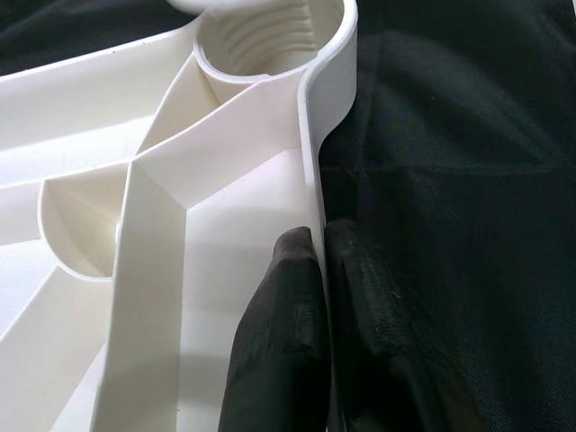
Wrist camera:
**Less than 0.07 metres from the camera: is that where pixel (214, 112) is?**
no

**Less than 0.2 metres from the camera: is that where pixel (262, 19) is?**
yes

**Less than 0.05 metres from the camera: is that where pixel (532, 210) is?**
no

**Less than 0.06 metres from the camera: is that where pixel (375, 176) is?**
no

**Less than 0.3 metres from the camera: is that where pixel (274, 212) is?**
yes

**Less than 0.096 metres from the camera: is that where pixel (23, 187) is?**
no

